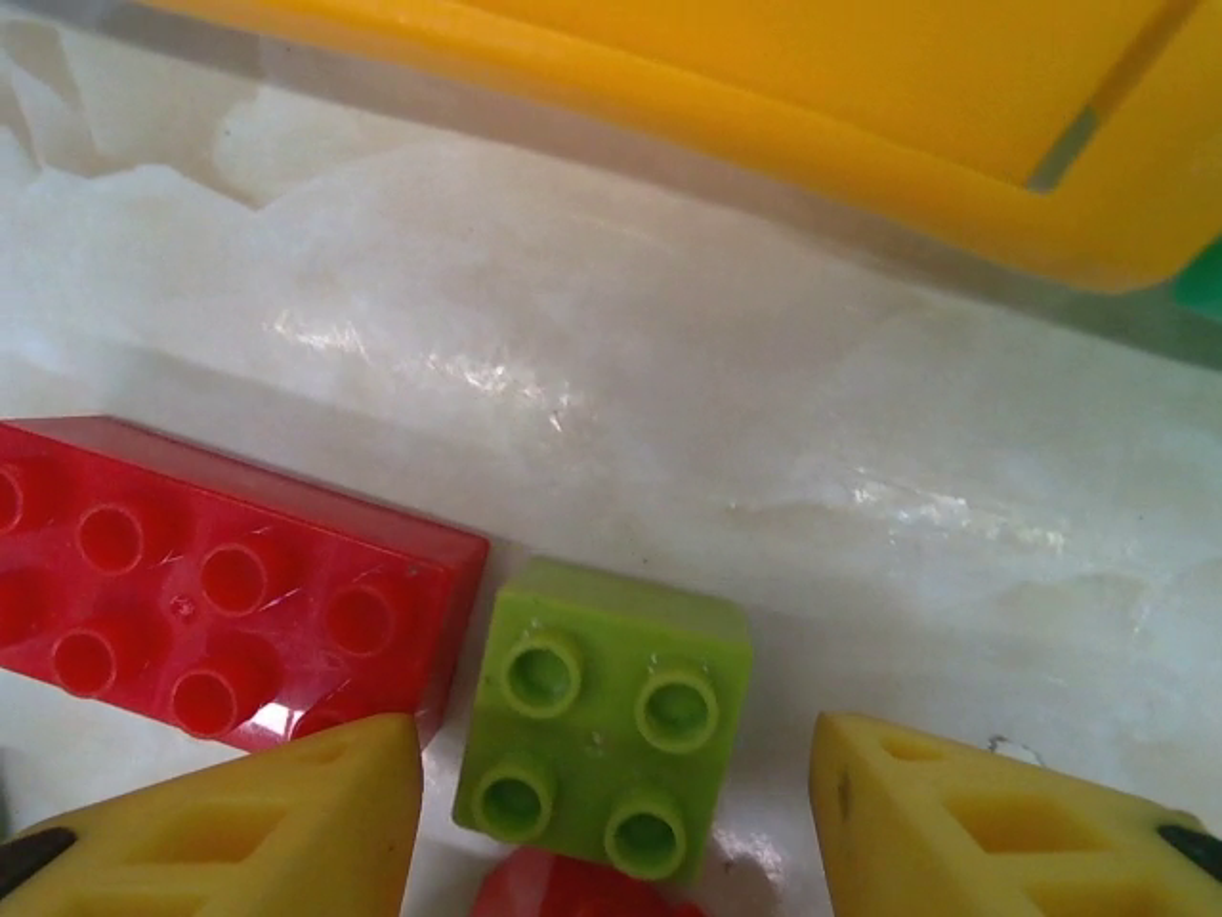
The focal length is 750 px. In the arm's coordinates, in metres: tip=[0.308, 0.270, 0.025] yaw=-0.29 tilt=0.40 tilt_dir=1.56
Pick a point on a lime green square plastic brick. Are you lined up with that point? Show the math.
Lime green square plastic brick: at (602, 715)
Going straight down, the gripper lands at: (616, 750)
Offset right in the image: about -0.001 m
Offset up in the image: about 0.006 m
Image right, in the arm's axes = (cos(yaw), sin(yaw)) = (cos(-0.29), sin(-0.29)) = (0.958, -0.286)
Image up, in the arm's axes = (-sin(yaw), cos(yaw)) = (0.286, 0.958)
Move = offset right * image right + offset up * image up = -0.001 * (0.958, -0.286) + 0.006 * (0.286, 0.958) = (0.001, 0.006) m
Goal = tip + move = (0.308, 0.270) + (0.001, 0.006) = (0.309, 0.276) m
Length of the move = sqrt(0.001^2 + 0.006^2) = 0.006 m
Lined up (within 0.02 m)? 0.006 < 0.02, so yes
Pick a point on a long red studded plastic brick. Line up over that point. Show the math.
Long red studded plastic brick: at (210, 583)
Going straight down, the gripper lands at: (616, 750)
Offset right in the image: about -0.048 m
Offset up in the image: about 0.021 m
Image right, in the arm's axes = (cos(yaw), sin(yaw)) = (cos(-0.29), sin(-0.29)) = (0.958, -0.286)
Image up, in the arm's axes = (-sin(yaw), cos(yaw)) = (0.286, 0.958)
Move = offset right * image right + offset up * image up = -0.048 * (0.958, -0.286) + 0.021 * (0.286, 0.958) = (-0.040, 0.034) m
Goal = tip + move = (0.308, 0.270) + (-0.040, 0.034) = (0.268, 0.304) m
Length of the move = sqrt((-0.040)^2 + 0.034^2) = 0.052 m
Lined up before moving (within 0.02 m)? 0.052 >= 0.02, so no
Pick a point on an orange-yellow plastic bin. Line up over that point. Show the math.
Orange-yellow plastic bin: at (667, 79)
Going straight down, the gripper lands at: (616, 750)
Offset right in the image: about 0.008 m
Offset up in the image: about 0.072 m
Image right, in the arm's axes = (cos(yaw), sin(yaw)) = (cos(-0.29), sin(-0.29)) = (0.958, -0.286)
Image up, in the arm's axes = (-sin(yaw), cos(yaw)) = (0.286, 0.958)
Move = offset right * image right + offset up * image up = 0.008 * (0.958, -0.286) + 0.072 * (0.286, 0.958) = (0.028, 0.067) m
Goal = tip + move = (0.308, 0.270) + (0.028, 0.067) = (0.336, 0.337) m
Length of the move = sqrt(0.028^2 + 0.067^2) = 0.073 m
Lined up before moving (within 0.02 m)? 0.073 >= 0.02, so no
